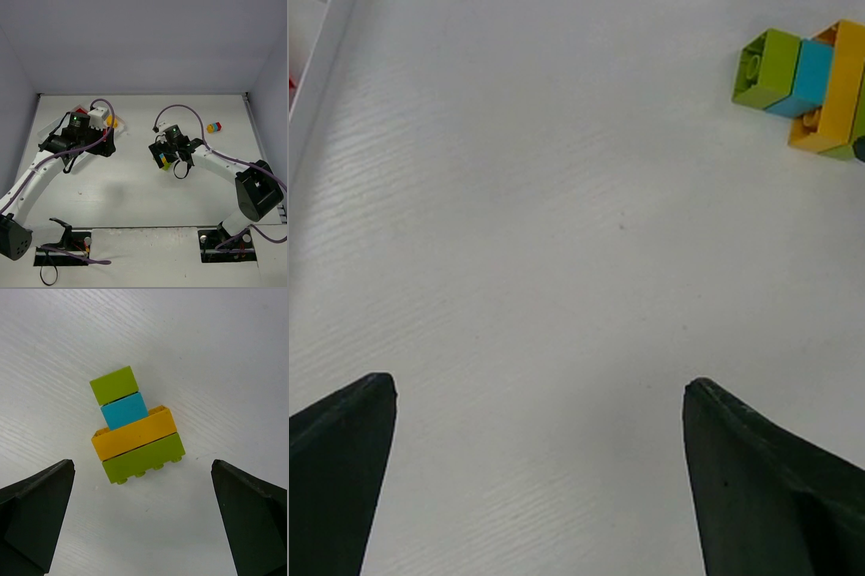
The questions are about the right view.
- Please tell me whether pixel column 564, row 351 or the tray at column 289, row 166 is farther from the camera.
- Pixel column 564, row 351.
- Is pixel column 802, row 464 further back in the scene than pixel column 769, row 320? Answer yes or no.
- No.
- I wonder if pixel column 729, row 537 is further away from the camera than pixel column 800, row 250. Answer yes or no.
- No.
- the depth at pixel column 629, row 425?
- 351mm.
- I need the actual distance from pixel column 566, row 42 to the tray at column 289, row 166, not the on-screen one.
- 158mm.
